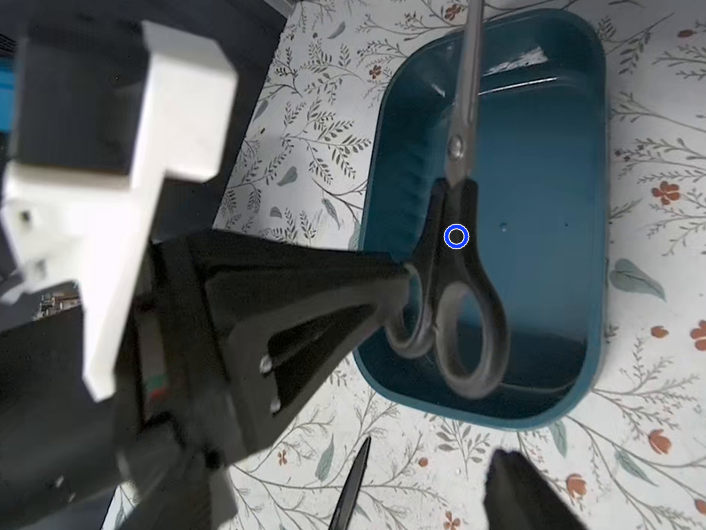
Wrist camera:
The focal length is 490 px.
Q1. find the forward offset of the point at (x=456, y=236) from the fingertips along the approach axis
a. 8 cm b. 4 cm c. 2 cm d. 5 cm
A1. a.

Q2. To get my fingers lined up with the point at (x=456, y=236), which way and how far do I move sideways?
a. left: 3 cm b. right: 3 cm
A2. b.

